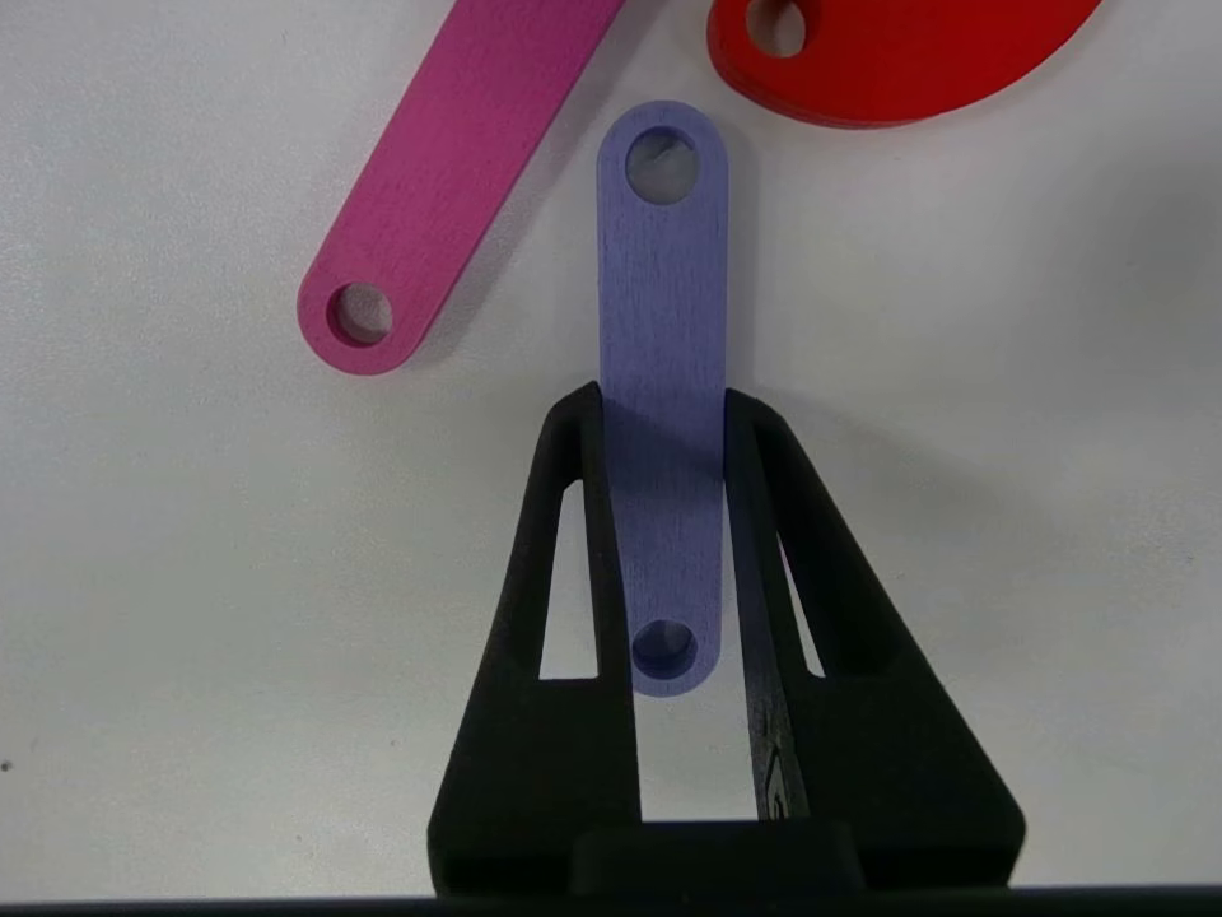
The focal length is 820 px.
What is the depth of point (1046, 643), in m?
0.116
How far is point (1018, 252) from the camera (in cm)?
10.1
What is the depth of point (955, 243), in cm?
10.0
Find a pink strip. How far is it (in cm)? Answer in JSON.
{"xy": [448, 180], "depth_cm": 9.4}
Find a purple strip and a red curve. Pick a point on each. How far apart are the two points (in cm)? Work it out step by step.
Purple strip: at (662, 254), depth ≈ 9.9 cm
Red curve: at (894, 57), depth ≈ 9.3 cm
Offset across the image ≈ 3.3 cm
Depth offset = 9.9 - 9.3 = 0.6 cm
Straight-line distance = √(offset across the image² + depth offset²) = √(3.3² + 0.6²) = 3.4 cm
